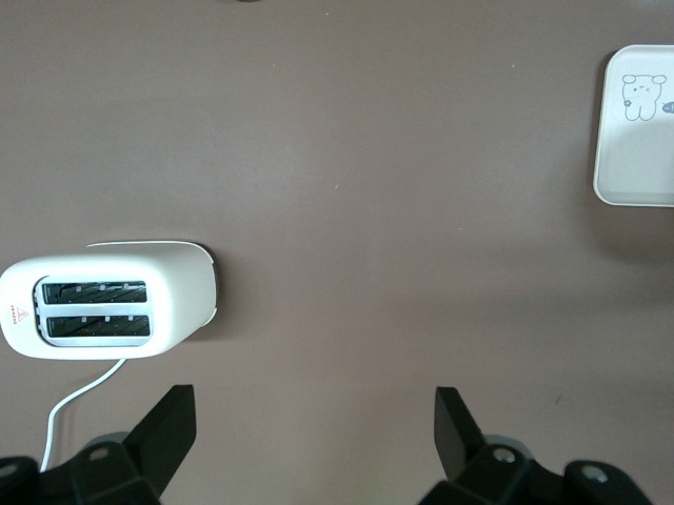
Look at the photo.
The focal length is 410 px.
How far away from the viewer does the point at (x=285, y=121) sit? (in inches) 23.8
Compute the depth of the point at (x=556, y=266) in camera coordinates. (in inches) 24.2
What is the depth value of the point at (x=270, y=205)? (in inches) 24.3
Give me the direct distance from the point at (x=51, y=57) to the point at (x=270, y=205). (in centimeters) 39.4
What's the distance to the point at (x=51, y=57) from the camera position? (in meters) 0.605
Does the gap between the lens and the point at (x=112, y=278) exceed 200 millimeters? yep
